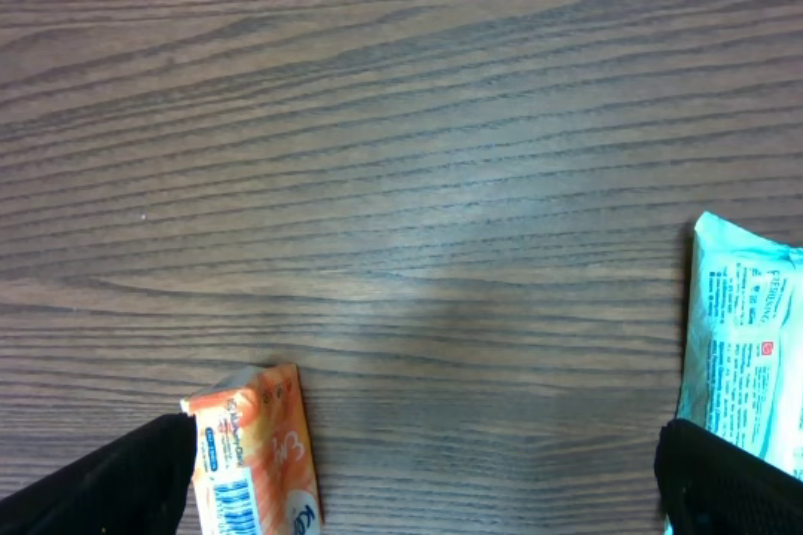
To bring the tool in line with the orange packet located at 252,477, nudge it left.
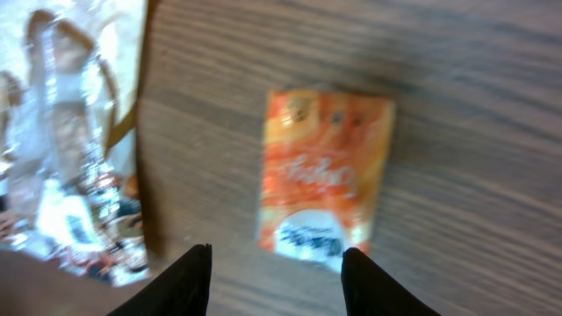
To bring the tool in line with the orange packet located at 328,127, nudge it right.
